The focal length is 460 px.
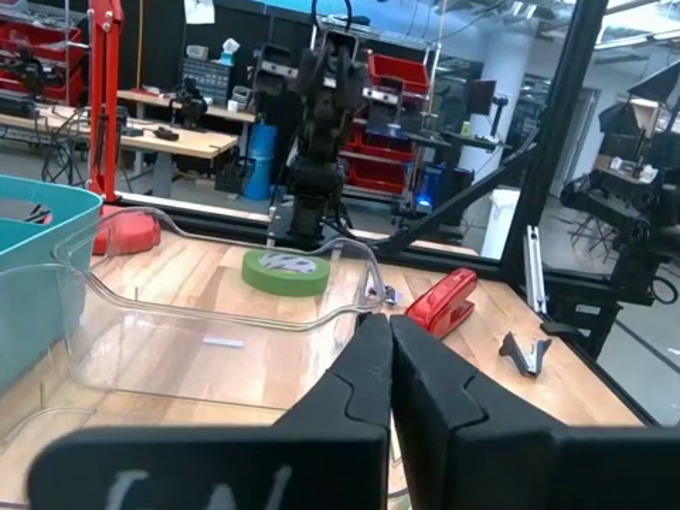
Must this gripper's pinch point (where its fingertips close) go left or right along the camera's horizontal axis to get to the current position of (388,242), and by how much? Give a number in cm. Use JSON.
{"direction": "right", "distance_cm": 7.0}

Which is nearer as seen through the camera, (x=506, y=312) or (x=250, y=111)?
(x=506, y=312)

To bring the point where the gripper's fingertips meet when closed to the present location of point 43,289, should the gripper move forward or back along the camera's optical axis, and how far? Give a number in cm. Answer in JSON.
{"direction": "forward", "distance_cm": 23.2}

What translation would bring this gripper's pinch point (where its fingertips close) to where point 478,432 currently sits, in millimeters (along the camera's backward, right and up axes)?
(52, 5, -2)

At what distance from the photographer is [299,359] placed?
44.4 centimetres

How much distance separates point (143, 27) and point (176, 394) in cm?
490.4

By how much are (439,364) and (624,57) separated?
5.664 meters

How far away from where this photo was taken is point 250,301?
21.92 inches

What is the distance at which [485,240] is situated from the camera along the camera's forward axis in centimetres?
87.6

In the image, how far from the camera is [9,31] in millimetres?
4386

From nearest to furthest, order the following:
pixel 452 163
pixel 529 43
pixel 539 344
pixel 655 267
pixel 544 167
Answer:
pixel 539 344, pixel 544 167, pixel 655 267, pixel 452 163, pixel 529 43

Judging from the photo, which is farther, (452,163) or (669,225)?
(452,163)

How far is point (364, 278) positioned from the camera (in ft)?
2.243

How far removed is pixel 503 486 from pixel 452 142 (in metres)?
3.682

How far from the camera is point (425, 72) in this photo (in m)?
4.236

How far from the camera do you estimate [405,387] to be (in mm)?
83

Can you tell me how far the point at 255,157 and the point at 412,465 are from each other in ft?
13.668

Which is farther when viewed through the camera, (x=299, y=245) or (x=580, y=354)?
(x=299, y=245)

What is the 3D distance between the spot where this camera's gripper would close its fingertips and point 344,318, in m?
0.439

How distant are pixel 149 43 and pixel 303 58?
4.622 metres

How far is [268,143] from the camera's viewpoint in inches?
165.47

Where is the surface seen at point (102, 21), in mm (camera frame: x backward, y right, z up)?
(-570, -293, 288)

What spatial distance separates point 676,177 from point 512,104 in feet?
12.085

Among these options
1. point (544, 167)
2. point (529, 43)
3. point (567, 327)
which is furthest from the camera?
point (529, 43)

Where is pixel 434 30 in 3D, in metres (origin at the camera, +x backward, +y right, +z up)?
(-4.431, 0.914, 2.177)

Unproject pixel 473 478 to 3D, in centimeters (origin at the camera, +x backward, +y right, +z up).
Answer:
(-5.3, 1.6, -2.6)

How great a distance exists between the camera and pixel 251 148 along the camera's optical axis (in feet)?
13.881
